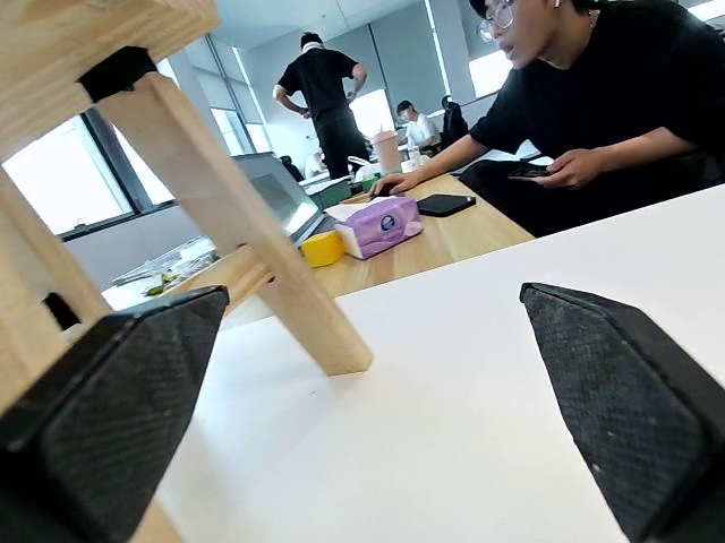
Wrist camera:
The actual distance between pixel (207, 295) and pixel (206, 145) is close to 135 mm.
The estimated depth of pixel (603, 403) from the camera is 68 mm.
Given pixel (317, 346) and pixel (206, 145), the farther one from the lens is pixel (317, 346).
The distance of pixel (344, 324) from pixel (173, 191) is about 140 mm.
